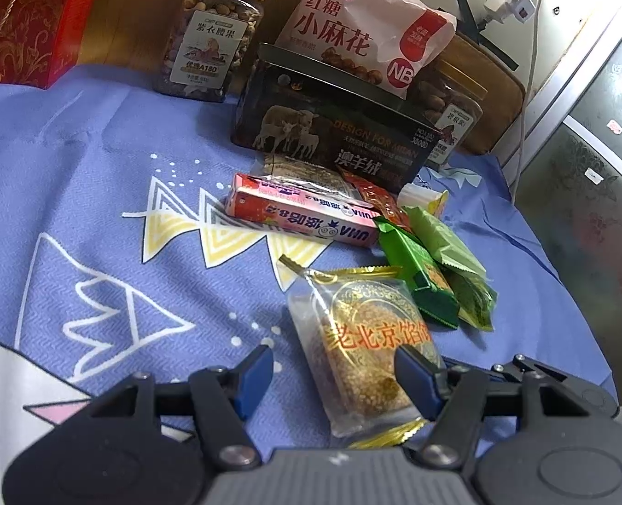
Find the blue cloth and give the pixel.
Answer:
(100, 196)

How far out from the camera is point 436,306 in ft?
0.741

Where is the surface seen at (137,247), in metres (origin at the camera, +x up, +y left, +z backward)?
(0.004, 0.096, -0.172)

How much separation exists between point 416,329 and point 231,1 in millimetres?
371

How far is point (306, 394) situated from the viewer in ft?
0.507

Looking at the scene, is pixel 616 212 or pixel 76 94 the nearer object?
pixel 76 94

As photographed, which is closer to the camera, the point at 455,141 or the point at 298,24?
the point at 298,24

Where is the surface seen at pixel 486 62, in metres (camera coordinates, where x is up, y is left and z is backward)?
(0.352, -0.306, -0.491)

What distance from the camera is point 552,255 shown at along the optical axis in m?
0.566

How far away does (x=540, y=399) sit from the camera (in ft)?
0.229

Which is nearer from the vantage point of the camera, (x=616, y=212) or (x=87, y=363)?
(x=87, y=363)

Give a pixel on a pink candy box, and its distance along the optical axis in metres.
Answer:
(297, 215), 0.237 metres

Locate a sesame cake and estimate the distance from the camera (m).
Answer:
(357, 347), 0.150 m

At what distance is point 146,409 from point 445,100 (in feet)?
1.704

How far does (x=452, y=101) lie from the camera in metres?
0.444

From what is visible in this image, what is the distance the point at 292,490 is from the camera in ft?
0.162

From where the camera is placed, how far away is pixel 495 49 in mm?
490

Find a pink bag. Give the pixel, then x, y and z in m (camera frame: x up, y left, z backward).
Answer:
(357, 34), at (0.279, -0.054, -0.370)

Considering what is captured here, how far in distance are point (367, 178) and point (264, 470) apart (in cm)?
33.8

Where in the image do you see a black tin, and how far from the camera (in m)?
(330, 127), 0.314 m

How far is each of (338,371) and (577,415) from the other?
0.101 metres

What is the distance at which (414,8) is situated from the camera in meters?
0.366
